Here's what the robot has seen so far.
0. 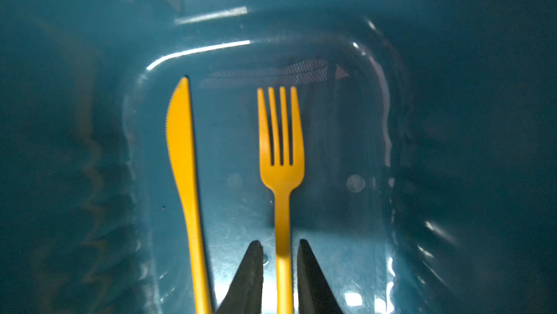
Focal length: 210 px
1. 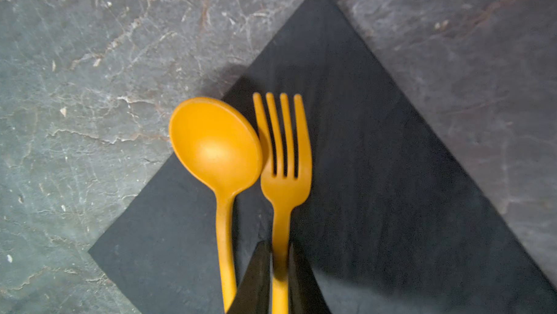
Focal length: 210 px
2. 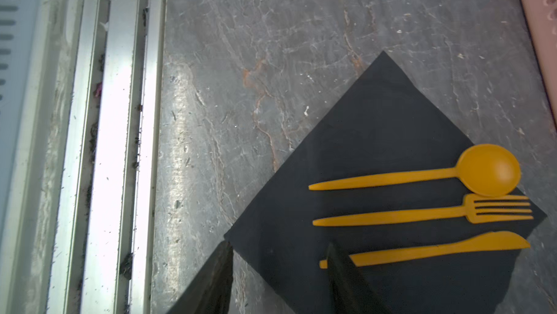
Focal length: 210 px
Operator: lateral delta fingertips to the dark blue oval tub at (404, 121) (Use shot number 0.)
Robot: 56 millimeters to the right
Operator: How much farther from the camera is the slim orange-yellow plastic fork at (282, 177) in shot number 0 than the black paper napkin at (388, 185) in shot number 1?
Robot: 23 millimeters
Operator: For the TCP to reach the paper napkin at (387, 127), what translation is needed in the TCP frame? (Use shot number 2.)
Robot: 97 millimeters to the right / 15 millimeters up / 101 millimeters forward
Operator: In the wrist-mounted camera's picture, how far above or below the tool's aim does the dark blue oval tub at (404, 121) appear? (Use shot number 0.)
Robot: 53 millimeters up
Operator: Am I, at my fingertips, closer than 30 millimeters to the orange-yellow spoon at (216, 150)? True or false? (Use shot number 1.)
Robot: false
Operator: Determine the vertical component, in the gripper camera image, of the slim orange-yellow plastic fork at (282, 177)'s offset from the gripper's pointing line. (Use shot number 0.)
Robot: 24 millimeters up
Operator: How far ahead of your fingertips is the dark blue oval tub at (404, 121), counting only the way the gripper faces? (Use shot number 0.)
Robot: 20 millimeters
